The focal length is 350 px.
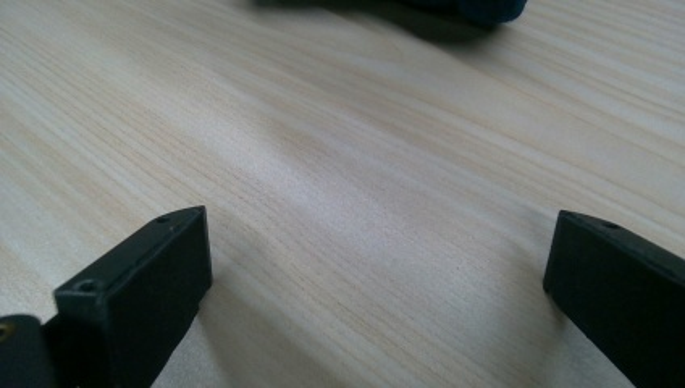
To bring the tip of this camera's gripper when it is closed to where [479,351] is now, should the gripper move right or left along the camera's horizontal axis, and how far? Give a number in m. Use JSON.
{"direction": "right", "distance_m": 0.027}

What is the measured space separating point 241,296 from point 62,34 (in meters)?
0.139

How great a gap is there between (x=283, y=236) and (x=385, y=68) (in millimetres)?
77

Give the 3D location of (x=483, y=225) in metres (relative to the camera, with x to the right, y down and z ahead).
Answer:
(0.043, 0.010, 0.107)

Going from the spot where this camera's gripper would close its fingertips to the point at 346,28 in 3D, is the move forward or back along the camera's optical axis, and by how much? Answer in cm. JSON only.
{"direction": "forward", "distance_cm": 3.4}

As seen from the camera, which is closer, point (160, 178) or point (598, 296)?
point (598, 296)

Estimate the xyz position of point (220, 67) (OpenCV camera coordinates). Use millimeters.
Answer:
(-47, -50, 137)

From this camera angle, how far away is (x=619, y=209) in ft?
0.359

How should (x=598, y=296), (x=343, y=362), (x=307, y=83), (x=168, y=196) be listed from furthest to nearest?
1. (x=307, y=83)
2. (x=168, y=196)
3. (x=343, y=362)
4. (x=598, y=296)

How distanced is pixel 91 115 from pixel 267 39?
0.072m

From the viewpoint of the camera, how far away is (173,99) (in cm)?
13.0

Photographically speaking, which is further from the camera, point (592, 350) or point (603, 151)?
point (603, 151)

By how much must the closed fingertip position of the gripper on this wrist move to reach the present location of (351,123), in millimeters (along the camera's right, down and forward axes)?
(-5, -31, 12)

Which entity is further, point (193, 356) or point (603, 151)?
point (603, 151)

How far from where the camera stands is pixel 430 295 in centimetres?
9.8

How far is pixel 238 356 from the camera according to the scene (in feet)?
0.297

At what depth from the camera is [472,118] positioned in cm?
12.5

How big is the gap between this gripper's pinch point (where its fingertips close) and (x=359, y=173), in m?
0.014

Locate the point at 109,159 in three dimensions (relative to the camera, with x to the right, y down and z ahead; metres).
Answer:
(-0.079, -0.012, 0.118)

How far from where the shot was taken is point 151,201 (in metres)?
0.110

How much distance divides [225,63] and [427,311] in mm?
116

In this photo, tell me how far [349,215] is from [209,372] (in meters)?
0.056

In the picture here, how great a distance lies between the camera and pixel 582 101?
5.08 inches

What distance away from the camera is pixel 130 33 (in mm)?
146

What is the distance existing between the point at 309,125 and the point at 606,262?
92 mm

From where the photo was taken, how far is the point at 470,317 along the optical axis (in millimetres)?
95

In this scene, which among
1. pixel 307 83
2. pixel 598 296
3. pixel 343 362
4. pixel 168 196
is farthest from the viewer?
pixel 307 83
